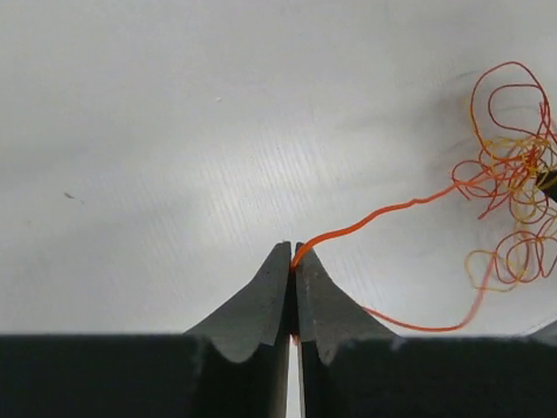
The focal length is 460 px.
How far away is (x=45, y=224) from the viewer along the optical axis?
34.3 cm

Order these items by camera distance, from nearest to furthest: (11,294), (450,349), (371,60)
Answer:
(450,349), (11,294), (371,60)

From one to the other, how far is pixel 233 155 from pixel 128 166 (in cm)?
8.1

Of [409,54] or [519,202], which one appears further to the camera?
[519,202]

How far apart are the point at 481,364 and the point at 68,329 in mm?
373

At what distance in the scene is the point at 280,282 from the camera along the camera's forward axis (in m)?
0.11

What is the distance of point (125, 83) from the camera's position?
13.81 inches

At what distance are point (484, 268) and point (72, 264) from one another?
1.188 ft

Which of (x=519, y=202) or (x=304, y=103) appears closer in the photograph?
(x=304, y=103)

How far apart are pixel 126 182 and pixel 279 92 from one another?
142 millimetres

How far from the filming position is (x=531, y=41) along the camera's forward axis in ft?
1.43

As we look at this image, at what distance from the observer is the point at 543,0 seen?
438 mm

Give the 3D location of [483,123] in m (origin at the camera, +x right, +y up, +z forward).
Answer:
(0.191, 0.080, 0.425)

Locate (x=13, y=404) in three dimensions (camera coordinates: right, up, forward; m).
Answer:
(-0.017, -0.013, 0.031)

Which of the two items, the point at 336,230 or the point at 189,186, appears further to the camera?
the point at 336,230

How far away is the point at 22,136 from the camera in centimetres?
33.6

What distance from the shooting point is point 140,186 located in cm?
35.7

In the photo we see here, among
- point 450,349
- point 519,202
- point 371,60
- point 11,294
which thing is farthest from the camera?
point 519,202

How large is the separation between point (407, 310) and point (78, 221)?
0.29 m

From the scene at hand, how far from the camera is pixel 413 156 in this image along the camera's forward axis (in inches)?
16.12

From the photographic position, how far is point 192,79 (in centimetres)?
36.2

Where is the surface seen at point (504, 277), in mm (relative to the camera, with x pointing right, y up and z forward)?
(218, -67, 440)

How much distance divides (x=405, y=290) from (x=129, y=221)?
0.807 feet
